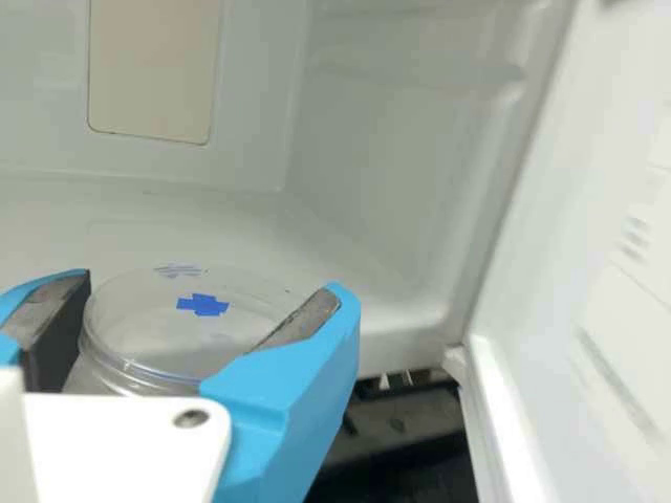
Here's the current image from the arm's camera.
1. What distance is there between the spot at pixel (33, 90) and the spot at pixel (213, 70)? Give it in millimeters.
Approximately 145 millimeters.
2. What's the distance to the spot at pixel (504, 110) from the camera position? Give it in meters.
Approximately 0.243 meters.
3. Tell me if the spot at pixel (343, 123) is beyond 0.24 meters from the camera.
Yes
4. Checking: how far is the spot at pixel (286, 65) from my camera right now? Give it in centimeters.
About 44.7 centimeters.
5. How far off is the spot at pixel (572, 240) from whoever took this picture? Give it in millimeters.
167 millimeters or so.
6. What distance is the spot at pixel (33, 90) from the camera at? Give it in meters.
0.373 meters from the camera.
